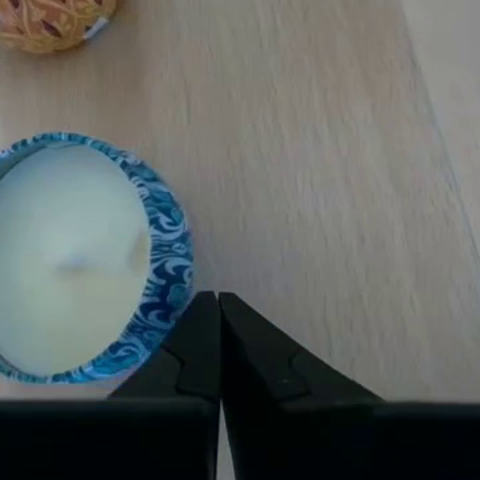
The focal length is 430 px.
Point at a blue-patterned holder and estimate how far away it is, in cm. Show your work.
Location: (168, 291)
Edges: (68, 134), (68, 382)
Apparent size = 382 − 134 = 248 px
True size ≈ 5.8 cm
Depth = focal length × true size ÷ apparent size = 430 × 5.8 ÷ 248 = 10.1 cm
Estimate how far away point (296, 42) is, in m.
0.125
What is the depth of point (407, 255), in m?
0.108
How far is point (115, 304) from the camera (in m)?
0.100
